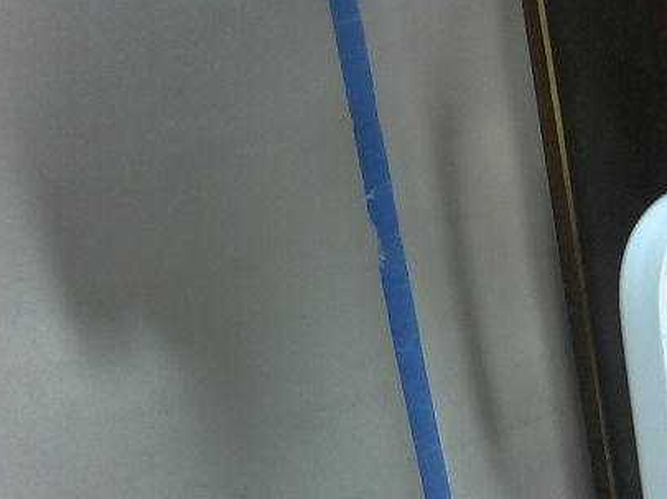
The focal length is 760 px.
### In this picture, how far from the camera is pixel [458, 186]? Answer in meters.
Approx. 0.27 meters

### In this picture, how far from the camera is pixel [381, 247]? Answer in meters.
Approx. 0.27 meters

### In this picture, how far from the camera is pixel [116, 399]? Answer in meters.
Approx. 0.25 meters

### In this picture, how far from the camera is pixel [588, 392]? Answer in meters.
Approx. 0.28 meters

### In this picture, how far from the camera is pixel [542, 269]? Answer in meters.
Approx. 0.28 meters

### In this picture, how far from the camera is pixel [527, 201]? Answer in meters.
Approx. 0.28 meters

